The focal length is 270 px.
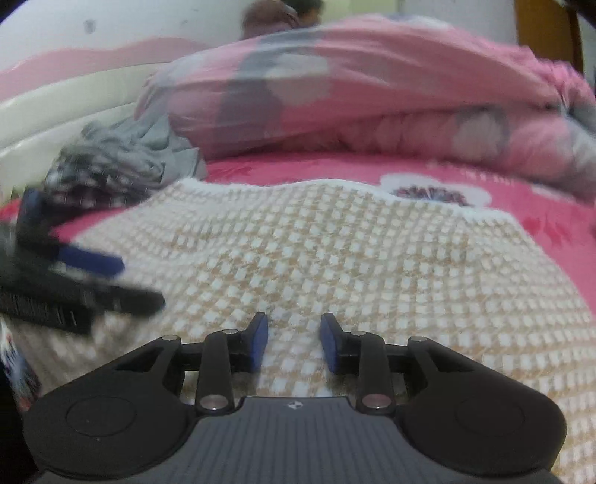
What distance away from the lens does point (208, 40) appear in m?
1.253

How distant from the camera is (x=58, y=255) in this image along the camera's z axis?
158 millimetres

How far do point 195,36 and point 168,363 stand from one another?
5.937 feet

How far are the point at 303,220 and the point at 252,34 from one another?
101.7cm

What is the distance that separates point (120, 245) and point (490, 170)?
0.679m

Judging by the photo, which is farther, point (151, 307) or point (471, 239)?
point (471, 239)

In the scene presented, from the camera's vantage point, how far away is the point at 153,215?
27.2 cm

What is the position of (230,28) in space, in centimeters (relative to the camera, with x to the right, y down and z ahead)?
(-44.4, -152.9, 136.0)

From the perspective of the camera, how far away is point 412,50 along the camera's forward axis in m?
0.372

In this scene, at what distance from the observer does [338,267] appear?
0.182m

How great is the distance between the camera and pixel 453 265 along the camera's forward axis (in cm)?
16.6

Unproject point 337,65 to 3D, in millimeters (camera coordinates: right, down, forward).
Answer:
(77, -352, 423)

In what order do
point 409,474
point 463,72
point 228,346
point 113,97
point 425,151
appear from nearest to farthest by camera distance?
point 409,474 < point 228,346 < point 463,72 < point 425,151 < point 113,97

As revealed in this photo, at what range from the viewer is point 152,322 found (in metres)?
0.144

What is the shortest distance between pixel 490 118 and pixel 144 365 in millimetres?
682

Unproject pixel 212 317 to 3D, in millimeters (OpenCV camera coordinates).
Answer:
(-46, 34, 146)

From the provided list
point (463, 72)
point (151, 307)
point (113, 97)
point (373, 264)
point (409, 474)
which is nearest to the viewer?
point (409, 474)

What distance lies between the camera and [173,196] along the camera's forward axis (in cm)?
31.8

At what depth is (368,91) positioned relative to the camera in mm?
446

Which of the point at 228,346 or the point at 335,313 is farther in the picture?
the point at 335,313

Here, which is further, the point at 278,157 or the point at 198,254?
the point at 278,157

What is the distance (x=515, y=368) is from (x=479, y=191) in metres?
0.407

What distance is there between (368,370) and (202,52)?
782mm
